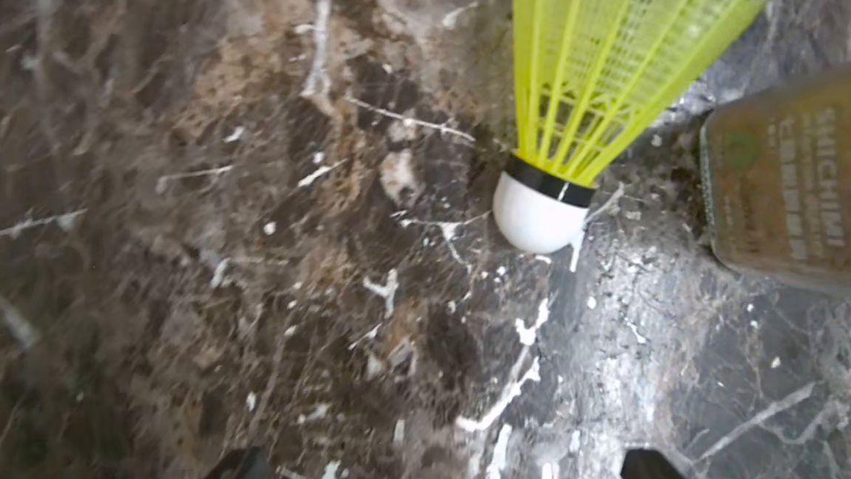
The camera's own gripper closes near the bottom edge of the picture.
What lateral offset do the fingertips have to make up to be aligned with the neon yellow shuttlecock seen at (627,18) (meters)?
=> Right: 0.041 meters
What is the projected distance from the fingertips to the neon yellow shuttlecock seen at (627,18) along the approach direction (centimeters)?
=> Around 5.1 centimeters
